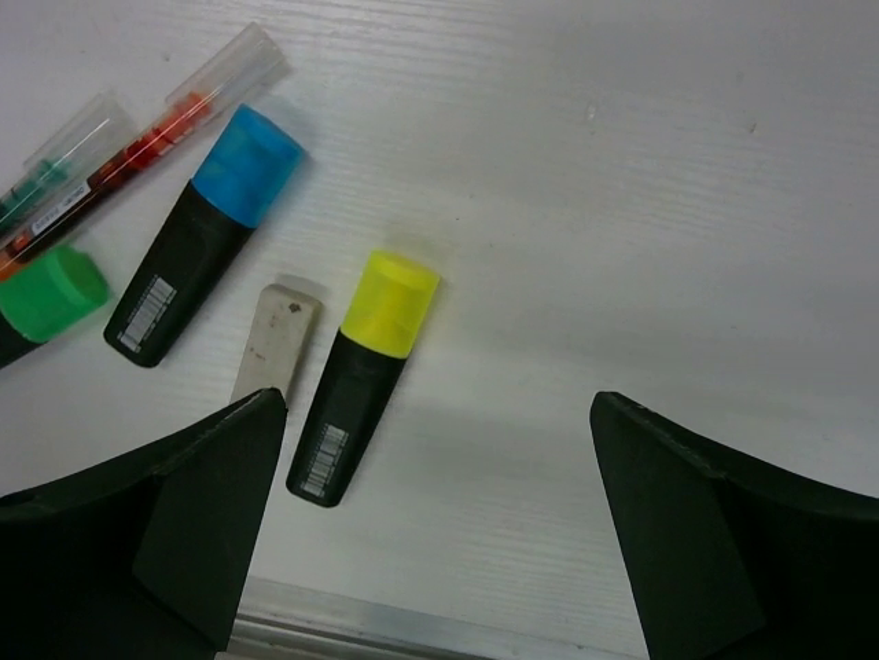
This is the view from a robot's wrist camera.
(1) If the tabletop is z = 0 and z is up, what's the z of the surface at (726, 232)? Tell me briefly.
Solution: Measured up from the tabletop, the surface at (726, 232) is at 0.0 centimeters.
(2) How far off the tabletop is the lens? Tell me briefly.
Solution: The camera is 19.6 centimeters above the tabletop.
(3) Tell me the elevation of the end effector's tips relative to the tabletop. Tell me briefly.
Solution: The fingertips are 5.8 centimeters off the tabletop.
